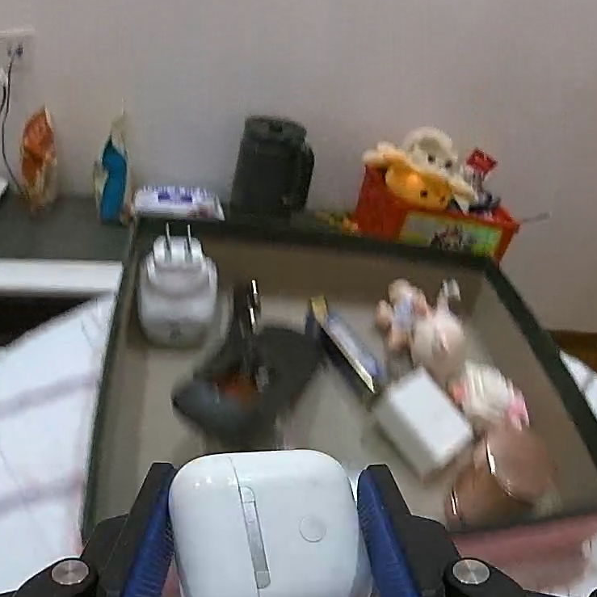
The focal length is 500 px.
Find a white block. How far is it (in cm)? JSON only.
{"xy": [419, 424], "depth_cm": 26.7}
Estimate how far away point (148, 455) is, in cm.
25.6
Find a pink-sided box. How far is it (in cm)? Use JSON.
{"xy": [581, 412], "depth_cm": 26.7}
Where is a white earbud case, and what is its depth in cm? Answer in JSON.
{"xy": [267, 545], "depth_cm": 10.3}
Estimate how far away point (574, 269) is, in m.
1.44
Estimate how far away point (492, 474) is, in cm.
22.1
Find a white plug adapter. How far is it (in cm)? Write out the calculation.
Position in the image: (177, 295)
Edge pixels: (177, 236), (177, 345)
Apparent size = 345 - 236 = 109 px
Real size ≈ 6.9 cm
Distance = focal length · real size / apparent size = 500 · 6.9 / 109 = 31.7 cm
